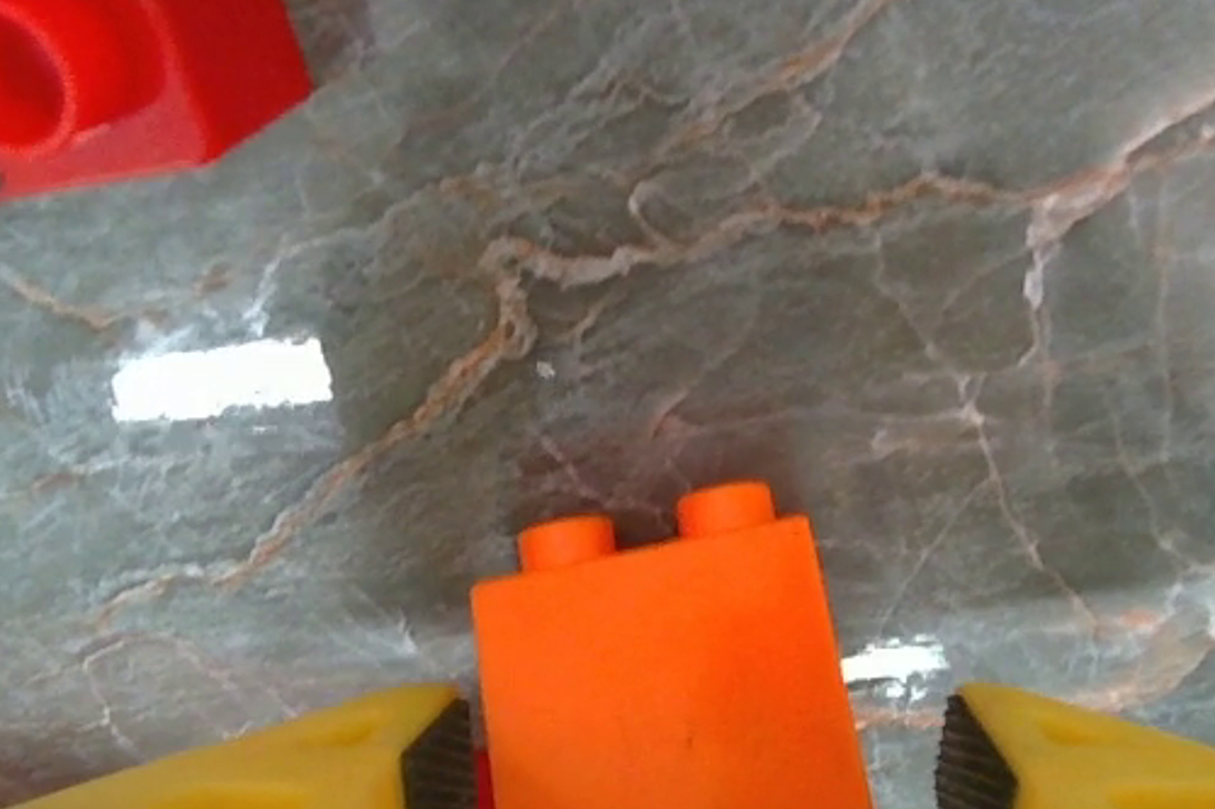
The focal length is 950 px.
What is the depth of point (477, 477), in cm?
9.5
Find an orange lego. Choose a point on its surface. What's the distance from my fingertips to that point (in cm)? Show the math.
Where the fingertips would meet: at (706, 725), depth ≈ 9.3 cm
Orange lego: at (674, 747), depth ≈ 7.9 cm
Forward = object depth - fingertip depth = 7.9 - 9.3 = -1.4 cm
Right of the fingertips ≈ -0.3 cm
Down from the fingertips ≈ -0.3 cm
Distance = √(forward² + right² + down²) = √((-1.4)² + (-0.3)² + (-0.3)²) = 1.5 cm
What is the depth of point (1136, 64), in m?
0.077
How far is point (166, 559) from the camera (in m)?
0.098
